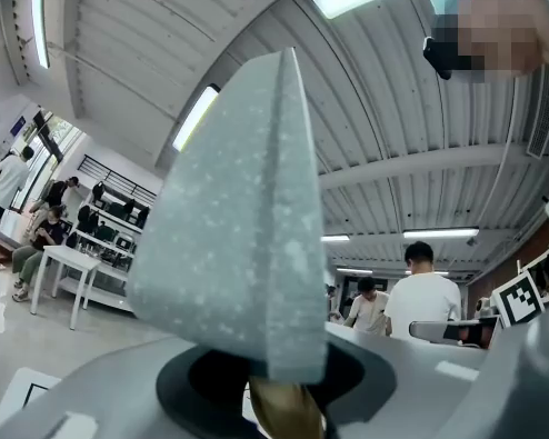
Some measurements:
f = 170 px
Input: Could you check which is nearer to the camera, the point at <351, 232> or the point at <378, 175>?
Output: The point at <378, 175>.
Input: Say whether the point at <362, 201> sits closer to the lens than the point at <379, 235> does.
Output: yep
Input: camera to the point at <126, 175> longer than camera to the point at <387, 258>?
Output: nope
Input: How far does the camera sit from the point at <130, 173>?
Output: 3.03 metres or so.
Input: distance the point at <126, 175> and the point at <387, 258>
Output: About 6.86 metres apart.
